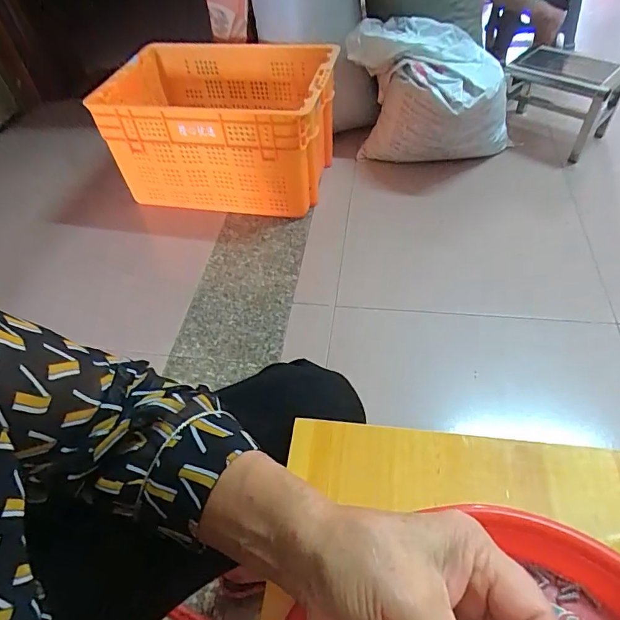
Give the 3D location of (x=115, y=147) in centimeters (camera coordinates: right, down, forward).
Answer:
(-52.3, -43.7, 122.9)

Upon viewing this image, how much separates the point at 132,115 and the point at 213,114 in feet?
0.68

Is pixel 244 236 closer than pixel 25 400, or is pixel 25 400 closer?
pixel 25 400

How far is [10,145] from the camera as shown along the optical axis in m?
1.64

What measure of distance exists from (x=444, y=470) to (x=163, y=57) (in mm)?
1447

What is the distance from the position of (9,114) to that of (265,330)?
4.660 feet

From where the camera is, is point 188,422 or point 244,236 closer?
point 188,422

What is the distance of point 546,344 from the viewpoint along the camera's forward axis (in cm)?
98.7

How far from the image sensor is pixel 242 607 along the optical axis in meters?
0.70

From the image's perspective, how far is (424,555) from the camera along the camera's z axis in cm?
18.9

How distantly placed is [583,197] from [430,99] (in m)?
0.56

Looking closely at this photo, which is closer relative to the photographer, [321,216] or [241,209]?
[241,209]

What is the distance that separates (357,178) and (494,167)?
432mm

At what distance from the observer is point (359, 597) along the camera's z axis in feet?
0.60

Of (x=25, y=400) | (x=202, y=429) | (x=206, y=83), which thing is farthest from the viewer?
(x=206, y=83)

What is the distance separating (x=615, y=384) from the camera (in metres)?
0.91

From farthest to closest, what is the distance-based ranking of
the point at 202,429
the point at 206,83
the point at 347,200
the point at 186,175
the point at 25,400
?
the point at 347,200
the point at 206,83
the point at 186,175
the point at 202,429
the point at 25,400

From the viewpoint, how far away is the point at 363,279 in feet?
5.45

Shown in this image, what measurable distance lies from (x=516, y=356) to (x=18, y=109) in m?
1.89

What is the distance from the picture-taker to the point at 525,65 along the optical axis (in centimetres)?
144.4

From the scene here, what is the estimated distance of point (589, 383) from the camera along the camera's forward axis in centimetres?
94.6

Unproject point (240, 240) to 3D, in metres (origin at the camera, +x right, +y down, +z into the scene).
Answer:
(-0.191, -0.191, 1.256)

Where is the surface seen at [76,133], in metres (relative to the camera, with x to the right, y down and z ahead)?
(-0.845, -0.639, 1.655)
